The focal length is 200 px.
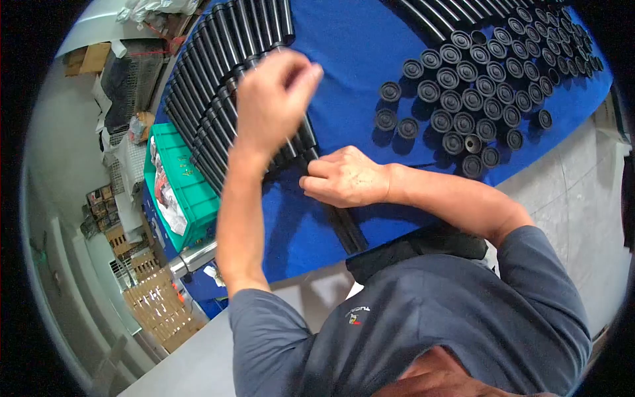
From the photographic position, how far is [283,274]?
0.55 metres

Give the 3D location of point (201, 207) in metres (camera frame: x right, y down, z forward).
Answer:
(-0.361, 0.017, 0.491)

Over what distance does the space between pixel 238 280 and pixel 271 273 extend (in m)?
0.32

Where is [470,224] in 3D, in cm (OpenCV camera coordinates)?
(21.1, 3.4, 24.7)

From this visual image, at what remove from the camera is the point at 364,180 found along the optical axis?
279 millimetres

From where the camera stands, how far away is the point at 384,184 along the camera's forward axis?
288 millimetres

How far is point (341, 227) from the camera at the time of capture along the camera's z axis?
39.9 centimetres

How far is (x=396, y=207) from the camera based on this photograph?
370mm

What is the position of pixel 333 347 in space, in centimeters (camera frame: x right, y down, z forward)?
(0.5, 16.8, 18.9)

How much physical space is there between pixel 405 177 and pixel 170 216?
2.534 ft

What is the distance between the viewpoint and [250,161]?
21.3 cm

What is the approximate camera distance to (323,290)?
0.94m

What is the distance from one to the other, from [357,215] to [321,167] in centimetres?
13.6

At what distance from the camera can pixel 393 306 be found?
22.6 cm

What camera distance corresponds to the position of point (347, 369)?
15.6cm

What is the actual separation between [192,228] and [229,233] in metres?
0.34
